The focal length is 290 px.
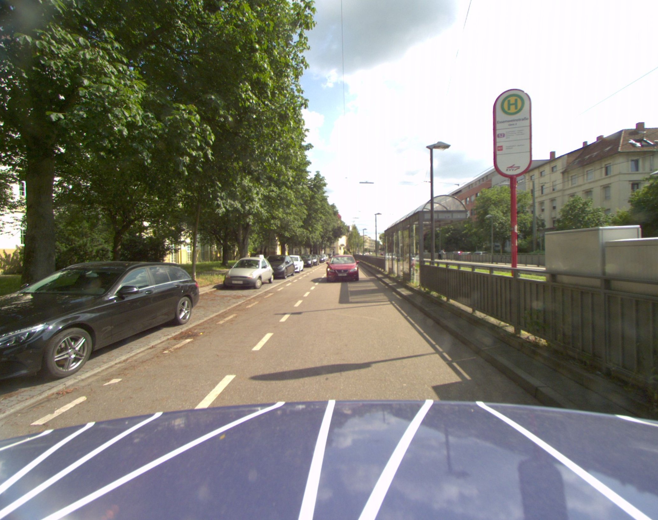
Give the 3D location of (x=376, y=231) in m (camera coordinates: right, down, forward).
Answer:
(3.95, -2.42, 23.98)

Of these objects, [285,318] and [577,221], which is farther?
[577,221]

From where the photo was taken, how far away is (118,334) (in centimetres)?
481

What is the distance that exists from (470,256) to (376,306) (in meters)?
27.3

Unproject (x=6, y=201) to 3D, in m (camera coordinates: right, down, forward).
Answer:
(-18.16, -3.31, 16.39)

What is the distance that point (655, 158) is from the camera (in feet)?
132

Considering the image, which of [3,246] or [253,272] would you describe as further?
[3,246]

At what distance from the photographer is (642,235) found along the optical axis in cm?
2555

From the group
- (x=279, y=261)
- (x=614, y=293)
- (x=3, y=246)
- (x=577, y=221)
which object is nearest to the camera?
(x=614, y=293)

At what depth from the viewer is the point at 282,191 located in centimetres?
1987

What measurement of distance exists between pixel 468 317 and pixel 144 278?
662 centimetres

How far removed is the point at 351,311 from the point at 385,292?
3756 millimetres

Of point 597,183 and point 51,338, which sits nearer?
point 51,338

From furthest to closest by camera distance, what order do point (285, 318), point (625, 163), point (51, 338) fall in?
point (625, 163)
point (285, 318)
point (51, 338)

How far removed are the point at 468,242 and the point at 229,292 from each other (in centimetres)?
6607

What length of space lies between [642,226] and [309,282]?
30978mm

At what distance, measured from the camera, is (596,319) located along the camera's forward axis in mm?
2805

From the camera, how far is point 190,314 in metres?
7.11

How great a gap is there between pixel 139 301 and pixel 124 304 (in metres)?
0.54

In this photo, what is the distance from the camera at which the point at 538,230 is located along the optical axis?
47.4m

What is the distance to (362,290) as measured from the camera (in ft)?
41.5

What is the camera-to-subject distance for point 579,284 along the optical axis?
3038 millimetres

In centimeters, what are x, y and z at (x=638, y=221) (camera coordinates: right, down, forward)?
(2847, -354, 2621)
